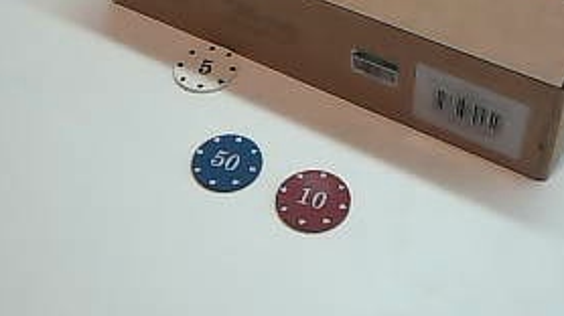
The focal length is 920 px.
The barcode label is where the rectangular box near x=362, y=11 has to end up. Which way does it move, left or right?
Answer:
Right.
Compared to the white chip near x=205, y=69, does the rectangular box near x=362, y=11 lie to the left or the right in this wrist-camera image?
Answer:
Right.
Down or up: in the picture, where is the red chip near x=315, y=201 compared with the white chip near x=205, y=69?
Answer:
Down.
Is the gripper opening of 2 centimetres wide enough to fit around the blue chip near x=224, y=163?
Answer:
No.
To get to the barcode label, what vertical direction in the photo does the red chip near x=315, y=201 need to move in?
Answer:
Up.
